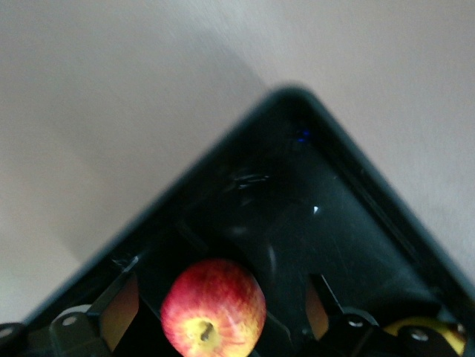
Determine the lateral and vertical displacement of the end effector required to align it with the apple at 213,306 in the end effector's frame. 0.7 centimeters left / 2.0 centimeters down
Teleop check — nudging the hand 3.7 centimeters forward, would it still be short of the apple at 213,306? No
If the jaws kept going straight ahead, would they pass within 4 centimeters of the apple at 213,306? Yes
